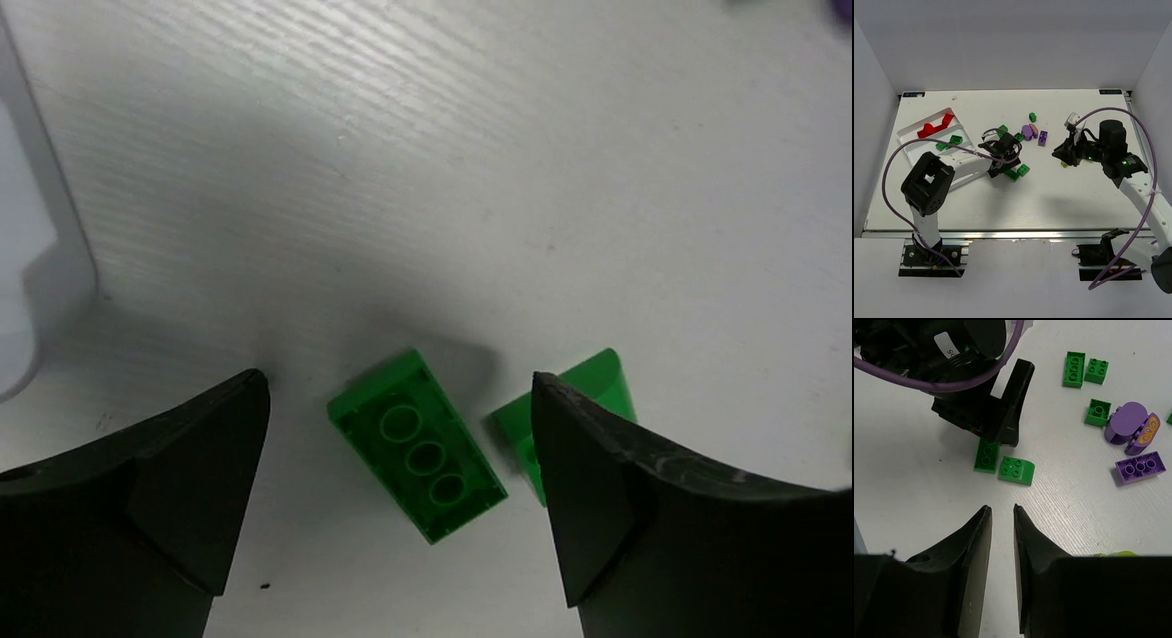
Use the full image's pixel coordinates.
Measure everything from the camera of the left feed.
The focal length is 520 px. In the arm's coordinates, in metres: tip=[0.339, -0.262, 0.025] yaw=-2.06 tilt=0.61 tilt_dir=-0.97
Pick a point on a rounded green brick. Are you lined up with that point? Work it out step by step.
Rounded green brick: at (607, 381)
Where the gripper would land, going straight down: (396, 381)
Offset right in the picture ≈ 0.070 m
Offset up in the picture ≈ -0.009 m
Picture right, in the arm's axes = (cos(yaw), sin(yaw)) = (cos(-2.06), sin(-2.06)) = (-0.470, -0.883)
Picture up, in the arm's axes = (-sin(yaw), cos(yaw)) = (0.883, -0.470)
Move = offset right * picture right + offset up * picture up = 0.070 * (-0.470, -0.883) + (-0.009) * (0.883, -0.470) = (-0.041, -0.058) m
New position = tip + move = (0.339, -0.262) + (-0.041, -0.058) = (0.298, -0.320) m
Length of the move = sqrt((-0.041)^2 + (-0.058)^2) = 0.071 m
Lined up (within 0.02 m)? 0.071 >= 0.02, so no
